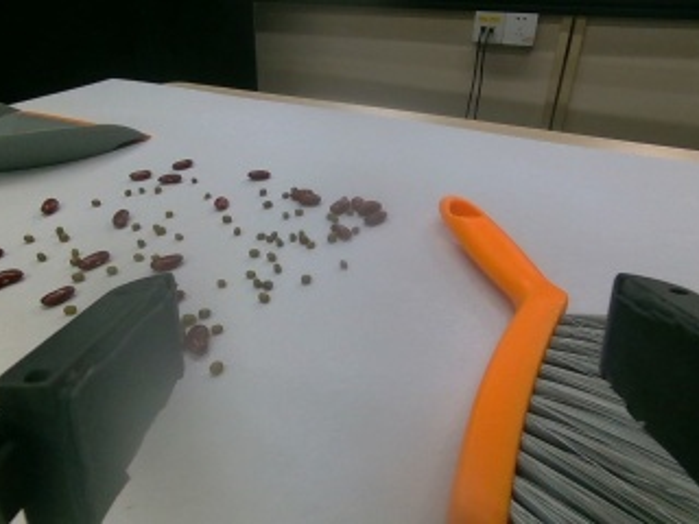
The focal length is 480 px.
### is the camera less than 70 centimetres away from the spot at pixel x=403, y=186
Yes

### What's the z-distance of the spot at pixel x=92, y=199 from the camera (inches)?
Close to 12.5 inches.

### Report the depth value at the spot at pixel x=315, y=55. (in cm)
Looks like 161.5 centimetres.

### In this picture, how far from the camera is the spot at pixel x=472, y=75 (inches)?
Close to 55.9 inches.

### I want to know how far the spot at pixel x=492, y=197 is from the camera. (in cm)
Roughly 31.3 centimetres from the viewpoint.

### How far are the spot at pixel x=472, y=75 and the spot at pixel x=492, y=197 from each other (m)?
Straight line: 1.252 metres.

